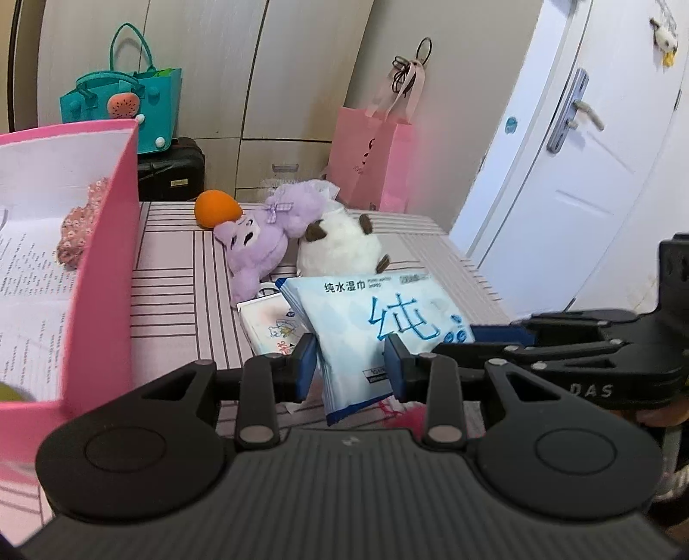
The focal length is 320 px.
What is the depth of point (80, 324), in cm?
8.9
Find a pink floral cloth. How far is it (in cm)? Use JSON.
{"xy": [77, 226], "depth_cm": 19.7}
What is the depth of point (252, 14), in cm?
69.1
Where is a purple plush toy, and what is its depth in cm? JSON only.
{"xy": [254, 241], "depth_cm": 25.5}
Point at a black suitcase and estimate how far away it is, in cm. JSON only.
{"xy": [173, 173], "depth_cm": 71.2}
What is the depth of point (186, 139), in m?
0.819
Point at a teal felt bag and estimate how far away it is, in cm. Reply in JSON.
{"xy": [147, 96], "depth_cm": 57.2}
